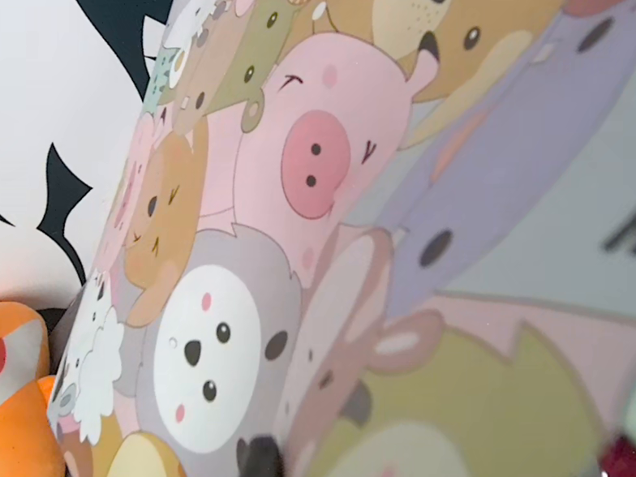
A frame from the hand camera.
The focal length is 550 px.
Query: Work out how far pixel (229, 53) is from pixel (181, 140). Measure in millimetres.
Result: 38mm
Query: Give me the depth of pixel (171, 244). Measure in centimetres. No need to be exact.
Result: 20cm
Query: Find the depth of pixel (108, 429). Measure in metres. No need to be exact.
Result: 0.20m
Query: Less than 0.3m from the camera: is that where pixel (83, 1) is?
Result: no
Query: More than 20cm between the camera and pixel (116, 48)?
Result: yes
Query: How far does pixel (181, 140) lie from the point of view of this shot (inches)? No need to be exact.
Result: 8in
